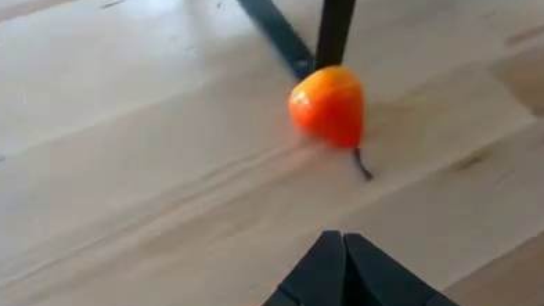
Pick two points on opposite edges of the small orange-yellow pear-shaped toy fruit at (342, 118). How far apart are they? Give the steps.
Real size ≈ 2.5 cm
Edges: (326, 140), (362, 93)
Size in the image = sqrt((362 - 326)^2 + (140 - 93)^2) = 59 px
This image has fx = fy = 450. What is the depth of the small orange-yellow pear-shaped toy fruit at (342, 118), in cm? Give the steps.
Depth = focal length * real size / size in the image = 450 * 2.5 / 59 = 19.1 cm
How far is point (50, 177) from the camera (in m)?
0.186
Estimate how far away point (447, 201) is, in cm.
18.9
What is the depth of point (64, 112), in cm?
20.3
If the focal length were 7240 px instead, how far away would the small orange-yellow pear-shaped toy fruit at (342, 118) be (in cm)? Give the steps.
Depth = focal length * real size / size in the image = 7240 * 2.5 / 59 = 306.8 cm
